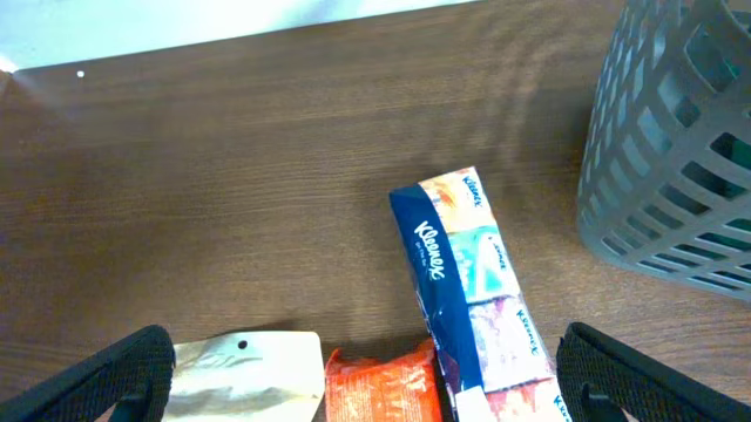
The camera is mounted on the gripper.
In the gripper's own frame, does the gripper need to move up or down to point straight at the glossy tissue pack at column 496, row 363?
Down.
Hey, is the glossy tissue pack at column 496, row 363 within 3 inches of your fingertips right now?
No.
